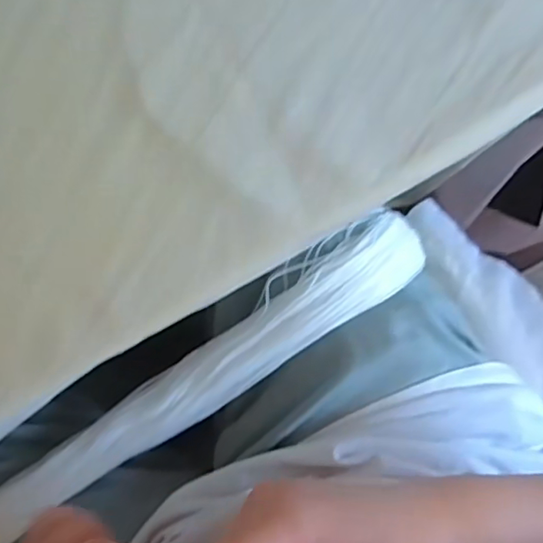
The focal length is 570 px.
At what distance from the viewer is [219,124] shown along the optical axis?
0.235 m

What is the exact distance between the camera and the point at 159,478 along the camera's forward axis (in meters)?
0.482

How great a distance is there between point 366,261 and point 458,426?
0.461ft

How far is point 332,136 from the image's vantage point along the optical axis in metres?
0.240

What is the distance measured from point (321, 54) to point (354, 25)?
16 millimetres

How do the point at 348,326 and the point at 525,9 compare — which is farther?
the point at 348,326

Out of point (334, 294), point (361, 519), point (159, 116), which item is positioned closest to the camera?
point (361, 519)

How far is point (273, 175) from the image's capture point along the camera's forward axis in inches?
9.34

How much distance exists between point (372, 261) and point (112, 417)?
24.1cm

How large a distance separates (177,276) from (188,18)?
0.324ft

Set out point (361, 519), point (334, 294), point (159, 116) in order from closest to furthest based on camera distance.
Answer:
point (361, 519)
point (159, 116)
point (334, 294)

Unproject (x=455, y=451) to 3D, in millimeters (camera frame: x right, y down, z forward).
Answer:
(132, 133, 414)

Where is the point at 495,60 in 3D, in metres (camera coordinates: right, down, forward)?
(0.083, -0.077, 0.243)

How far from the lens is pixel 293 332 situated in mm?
443

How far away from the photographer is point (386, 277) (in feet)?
1.487

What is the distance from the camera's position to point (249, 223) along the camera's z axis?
23.6cm

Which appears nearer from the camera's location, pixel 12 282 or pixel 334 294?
pixel 12 282

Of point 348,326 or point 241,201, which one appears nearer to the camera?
point 241,201

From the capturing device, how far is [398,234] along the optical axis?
48.4 cm

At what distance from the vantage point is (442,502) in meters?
0.236

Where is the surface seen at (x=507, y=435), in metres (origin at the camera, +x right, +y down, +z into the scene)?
(0.177, 0.128, 0.439)
